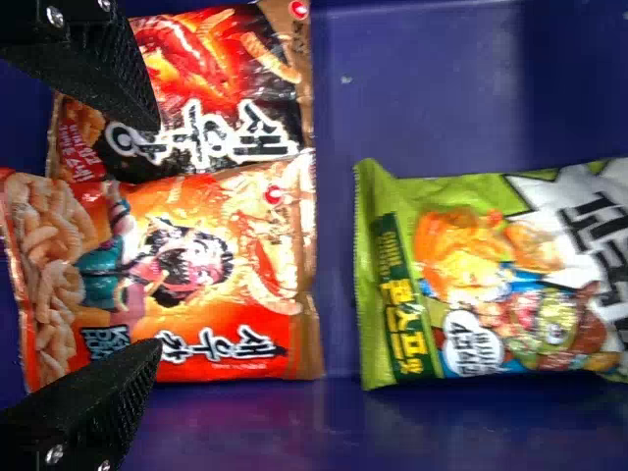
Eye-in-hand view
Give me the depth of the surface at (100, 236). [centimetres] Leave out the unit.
26.0
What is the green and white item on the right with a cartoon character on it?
It is a bag of snacks.
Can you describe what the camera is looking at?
Three shiny snack bags with Korean writing lie on a smooth blue-purple surface. Two reddish-orange ones overlap on the left, and a green and white one with a cartoon character is on the right. Two black gripper fingers reach in from the left edge.
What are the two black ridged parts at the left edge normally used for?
They are used to grip and pick up objects.
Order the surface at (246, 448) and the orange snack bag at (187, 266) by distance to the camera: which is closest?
surface at (246, 448)
